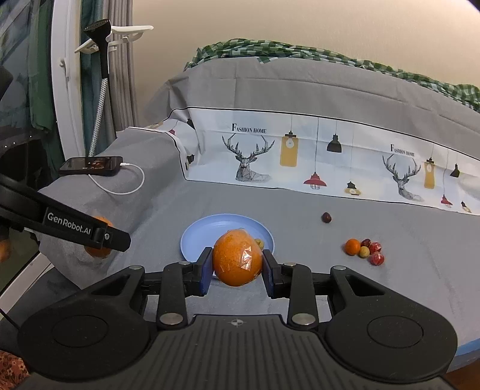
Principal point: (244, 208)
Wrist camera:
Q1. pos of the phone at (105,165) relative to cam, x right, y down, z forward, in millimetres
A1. [-302, -81, 443]

